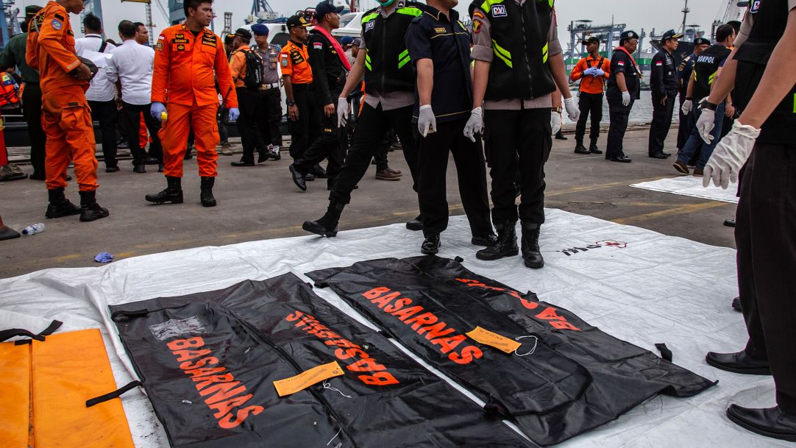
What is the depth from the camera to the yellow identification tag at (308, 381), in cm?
202.9
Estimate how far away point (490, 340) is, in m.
2.365
